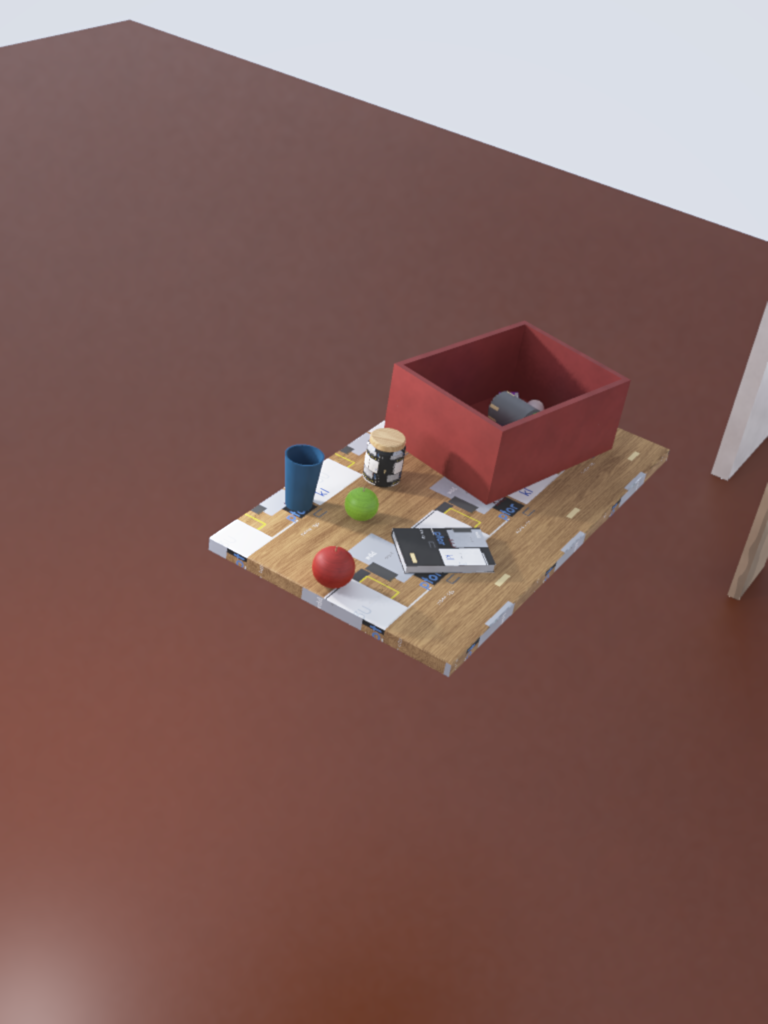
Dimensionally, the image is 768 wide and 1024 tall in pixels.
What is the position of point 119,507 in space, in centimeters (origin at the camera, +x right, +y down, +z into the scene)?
(-77.5, -1.3, 395.3)

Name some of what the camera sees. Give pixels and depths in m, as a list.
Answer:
- jar [384,457]: 2.602 m

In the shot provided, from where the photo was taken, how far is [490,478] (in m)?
2.62

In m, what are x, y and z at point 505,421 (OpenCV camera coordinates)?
(0.248, -0.184, 2.748)

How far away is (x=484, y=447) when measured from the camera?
260.2cm

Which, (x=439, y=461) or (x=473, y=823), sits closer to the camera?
(x=439, y=461)

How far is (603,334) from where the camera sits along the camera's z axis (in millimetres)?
5372

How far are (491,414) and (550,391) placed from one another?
0.24 metres

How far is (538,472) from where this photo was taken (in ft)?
8.95

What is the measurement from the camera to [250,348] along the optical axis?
4.87 metres

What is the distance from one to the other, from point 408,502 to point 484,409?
43.2cm

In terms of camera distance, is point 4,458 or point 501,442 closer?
point 501,442

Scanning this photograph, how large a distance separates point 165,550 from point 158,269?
184.2 centimetres

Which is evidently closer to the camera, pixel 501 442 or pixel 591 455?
pixel 501 442

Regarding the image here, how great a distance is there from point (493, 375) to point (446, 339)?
2208mm

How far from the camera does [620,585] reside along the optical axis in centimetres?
398.1

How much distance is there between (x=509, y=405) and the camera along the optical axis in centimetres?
274.6

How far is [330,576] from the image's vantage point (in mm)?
2319
